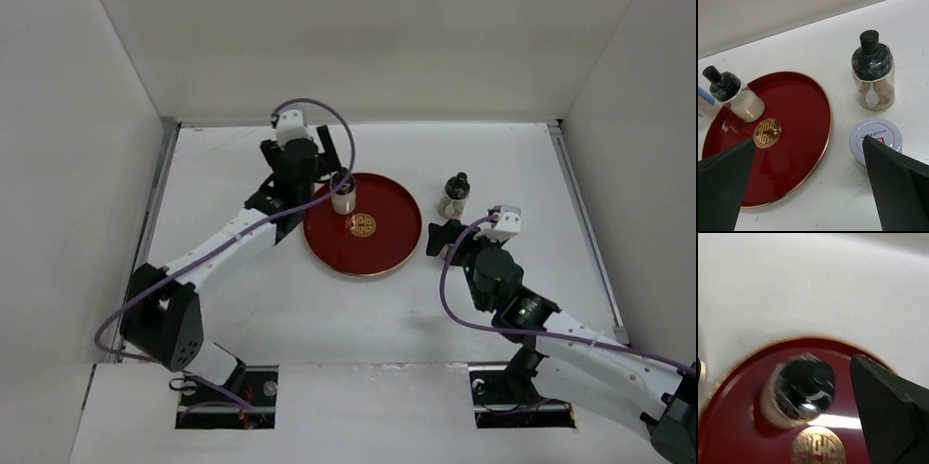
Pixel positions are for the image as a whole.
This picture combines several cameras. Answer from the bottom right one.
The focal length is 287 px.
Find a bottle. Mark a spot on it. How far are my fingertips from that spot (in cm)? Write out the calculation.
Where the fingertips would meet: at (773, 361), depth ≈ 14.9 cm
Bottle: at (799, 388), depth ≈ 25.4 cm
Forward = object depth − fingertip depth = 25.4 − 14.9 = 10.5 cm
Right of the fingertips ≈ 2.0 cm
Down from the fingertips ≈ 3.5 cm
Distance = √(forward² + right² + down²) = √(10.5² + 2.0² + 3.5²) = 11.2 cm
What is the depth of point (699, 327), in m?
0.384
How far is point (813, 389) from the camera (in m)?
0.242
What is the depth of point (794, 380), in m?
0.259
